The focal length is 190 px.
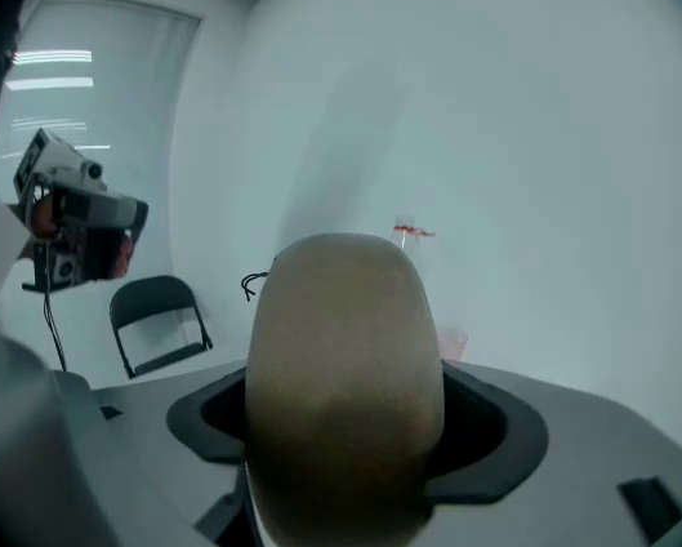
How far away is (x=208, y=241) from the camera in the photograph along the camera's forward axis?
0.706 meters

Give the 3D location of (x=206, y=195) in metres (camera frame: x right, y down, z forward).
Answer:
(-0.545, -0.307, 0.670)

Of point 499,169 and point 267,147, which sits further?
point 267,147

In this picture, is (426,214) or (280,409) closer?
(280,409)

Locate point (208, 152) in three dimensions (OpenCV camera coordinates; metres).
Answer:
(-0.561, -0.492, 0.644)

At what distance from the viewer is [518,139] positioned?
23.6 centimetres

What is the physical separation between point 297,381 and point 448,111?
510mm

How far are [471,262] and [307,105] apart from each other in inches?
24.77

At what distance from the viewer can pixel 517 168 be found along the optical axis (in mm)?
254

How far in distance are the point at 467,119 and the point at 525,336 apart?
1.537 ft

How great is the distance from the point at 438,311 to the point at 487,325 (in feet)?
0.373

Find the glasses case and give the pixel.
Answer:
(343,391)

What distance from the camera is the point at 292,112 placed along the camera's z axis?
0.495m

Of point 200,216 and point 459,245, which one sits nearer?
point 459,245

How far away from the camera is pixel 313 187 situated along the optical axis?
0.498 metres

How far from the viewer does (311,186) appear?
0.500 meters

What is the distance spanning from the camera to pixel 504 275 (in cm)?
31.3

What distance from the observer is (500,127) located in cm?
24.9
